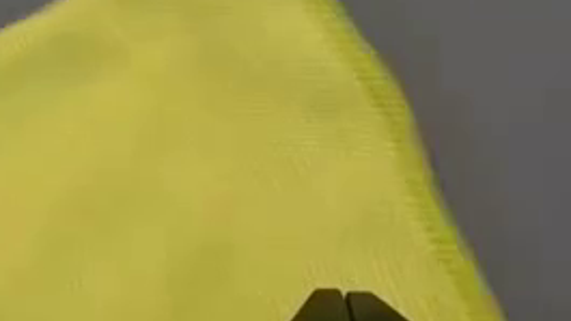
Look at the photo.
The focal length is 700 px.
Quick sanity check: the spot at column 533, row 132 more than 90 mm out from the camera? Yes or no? Yes.
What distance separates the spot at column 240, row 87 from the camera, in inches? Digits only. 6.2
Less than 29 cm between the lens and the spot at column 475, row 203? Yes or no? Yes.
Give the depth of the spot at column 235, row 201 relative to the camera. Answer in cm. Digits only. 14.9
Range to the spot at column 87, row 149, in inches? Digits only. 6.2
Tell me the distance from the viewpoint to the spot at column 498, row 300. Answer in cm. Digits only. 14.4
